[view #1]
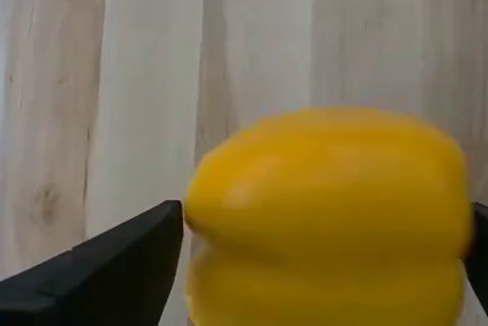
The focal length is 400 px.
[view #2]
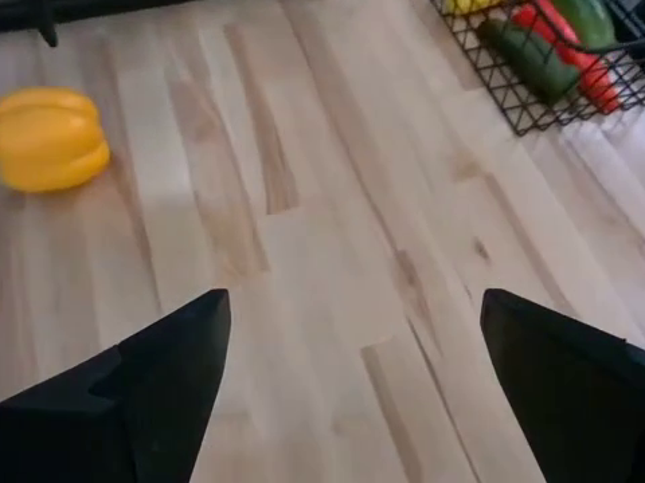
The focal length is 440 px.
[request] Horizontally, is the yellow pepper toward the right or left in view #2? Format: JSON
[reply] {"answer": "left"}
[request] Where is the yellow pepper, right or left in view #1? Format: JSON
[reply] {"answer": "right"}
